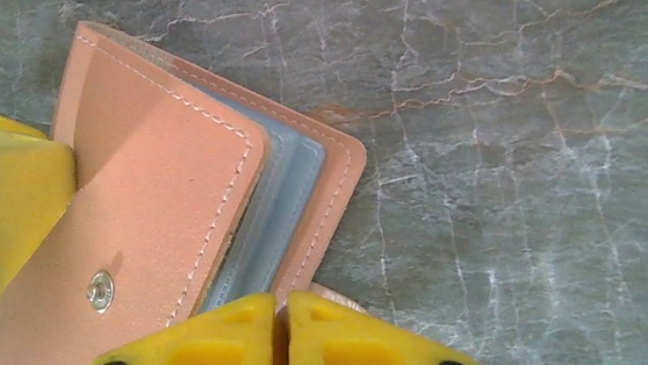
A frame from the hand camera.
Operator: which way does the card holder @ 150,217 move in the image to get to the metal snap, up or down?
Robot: Down.
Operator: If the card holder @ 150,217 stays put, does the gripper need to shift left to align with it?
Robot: Yes.
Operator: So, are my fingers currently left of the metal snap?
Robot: No.
